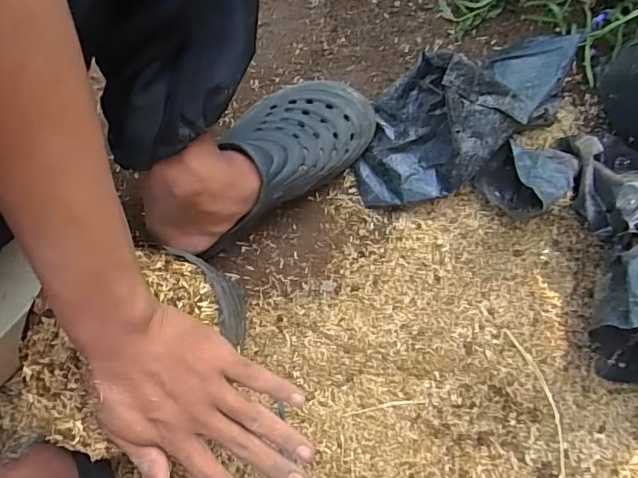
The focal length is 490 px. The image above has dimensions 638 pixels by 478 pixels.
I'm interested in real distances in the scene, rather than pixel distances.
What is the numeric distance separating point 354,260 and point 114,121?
291mm

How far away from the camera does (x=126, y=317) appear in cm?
32.4

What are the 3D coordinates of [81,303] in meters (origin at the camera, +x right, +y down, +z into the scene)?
(-0.149, 0.040, 0.305)

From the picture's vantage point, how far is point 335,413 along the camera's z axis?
50.0 centimetres

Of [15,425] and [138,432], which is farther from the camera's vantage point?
[15,425]

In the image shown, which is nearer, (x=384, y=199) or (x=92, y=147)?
(x=92, y=147)

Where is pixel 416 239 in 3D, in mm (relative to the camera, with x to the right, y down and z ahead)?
(110, 1, 545)

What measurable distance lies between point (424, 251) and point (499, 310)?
103mm

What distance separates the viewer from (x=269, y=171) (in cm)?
47.2

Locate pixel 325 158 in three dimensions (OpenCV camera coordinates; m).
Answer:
(0.006, -0.085, 0.510)

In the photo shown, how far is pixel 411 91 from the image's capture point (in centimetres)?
53.1

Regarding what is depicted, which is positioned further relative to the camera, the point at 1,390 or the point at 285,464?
the point at 1,390

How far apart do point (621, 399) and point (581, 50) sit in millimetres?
410

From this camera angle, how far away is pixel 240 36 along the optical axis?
38.8cm

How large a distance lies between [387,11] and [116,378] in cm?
52.1

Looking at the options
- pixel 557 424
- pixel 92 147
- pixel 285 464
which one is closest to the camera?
pixel 92 147

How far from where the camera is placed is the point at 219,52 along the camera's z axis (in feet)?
1.235

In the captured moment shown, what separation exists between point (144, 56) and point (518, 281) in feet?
1.471

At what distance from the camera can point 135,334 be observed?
0.335 meters

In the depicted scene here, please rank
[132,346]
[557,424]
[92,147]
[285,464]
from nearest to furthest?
1. [92,147]
2. [132,346]
3. [285,464]
4. [557,424]

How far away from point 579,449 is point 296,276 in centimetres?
34.8

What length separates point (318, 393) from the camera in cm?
51.4

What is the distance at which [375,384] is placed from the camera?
513mm
